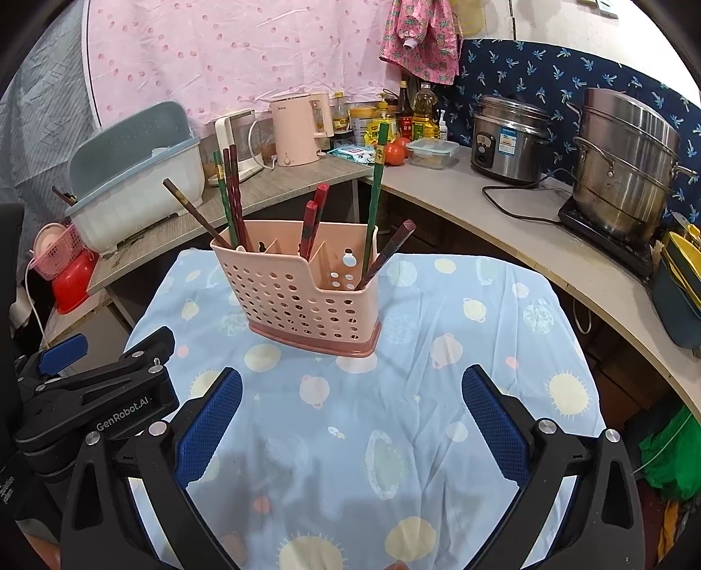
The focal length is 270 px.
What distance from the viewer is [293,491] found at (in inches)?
8.27

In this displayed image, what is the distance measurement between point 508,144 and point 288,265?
70.9cm

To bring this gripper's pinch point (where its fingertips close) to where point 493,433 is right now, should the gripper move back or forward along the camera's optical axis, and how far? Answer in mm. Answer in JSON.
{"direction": "back", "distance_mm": 54}

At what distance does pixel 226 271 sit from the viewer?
0.302 meters

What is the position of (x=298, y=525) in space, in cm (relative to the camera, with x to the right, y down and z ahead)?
(-5.1, 21.6, 18.3)

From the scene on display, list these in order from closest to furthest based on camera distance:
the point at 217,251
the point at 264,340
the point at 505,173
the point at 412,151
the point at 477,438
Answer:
the point at 477,438
the point at 217,251
the point at 264,340
the point at 505,173
the point at 412,151

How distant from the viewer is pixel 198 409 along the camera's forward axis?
6.8cm

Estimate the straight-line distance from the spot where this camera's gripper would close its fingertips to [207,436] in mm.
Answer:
78

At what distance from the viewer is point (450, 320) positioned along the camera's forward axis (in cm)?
34.6

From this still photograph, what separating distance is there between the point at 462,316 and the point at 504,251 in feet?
0.758

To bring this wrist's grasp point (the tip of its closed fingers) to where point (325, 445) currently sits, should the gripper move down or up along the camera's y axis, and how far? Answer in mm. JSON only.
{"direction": "down", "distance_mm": 117}

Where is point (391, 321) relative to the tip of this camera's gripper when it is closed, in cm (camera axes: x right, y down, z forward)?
(5.1, -0.2, 23.0)

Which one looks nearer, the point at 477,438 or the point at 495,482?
the point at 495,482

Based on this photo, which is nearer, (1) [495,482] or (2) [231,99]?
(1) [495,482]

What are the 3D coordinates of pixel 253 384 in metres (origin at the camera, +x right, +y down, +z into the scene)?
(-0.121, 0.108, 0.304)

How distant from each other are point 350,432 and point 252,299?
0.627 feet

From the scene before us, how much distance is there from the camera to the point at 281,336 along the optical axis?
13.72 inches

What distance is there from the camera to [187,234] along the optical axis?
504 mm

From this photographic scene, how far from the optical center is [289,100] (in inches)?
24.72

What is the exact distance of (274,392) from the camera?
0.968 feet

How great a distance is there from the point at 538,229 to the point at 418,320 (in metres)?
0.383

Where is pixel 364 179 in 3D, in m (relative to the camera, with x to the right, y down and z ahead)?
(0.033, -0.326, 0.716)

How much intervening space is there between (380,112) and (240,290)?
2.747ft

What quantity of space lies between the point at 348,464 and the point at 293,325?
0.561 ft

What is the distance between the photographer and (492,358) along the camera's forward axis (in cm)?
29.5

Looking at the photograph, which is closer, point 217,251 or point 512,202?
point 217,251

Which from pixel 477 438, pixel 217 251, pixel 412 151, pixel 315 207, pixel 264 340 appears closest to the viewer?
pixel 315 207
